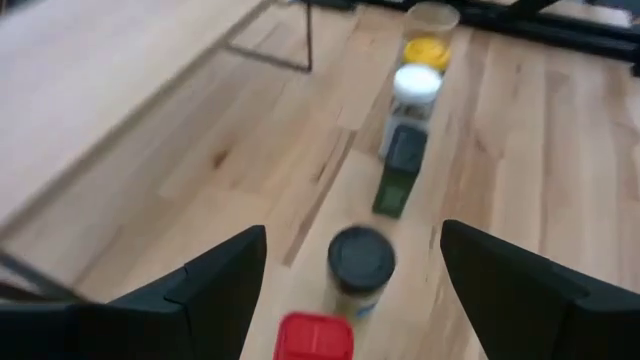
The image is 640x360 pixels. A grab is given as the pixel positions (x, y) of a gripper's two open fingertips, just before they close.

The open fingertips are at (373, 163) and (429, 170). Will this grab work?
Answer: Yes

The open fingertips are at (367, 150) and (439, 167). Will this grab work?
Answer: Yes

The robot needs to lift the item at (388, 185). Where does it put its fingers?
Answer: [[374, 160], [427, 174]]

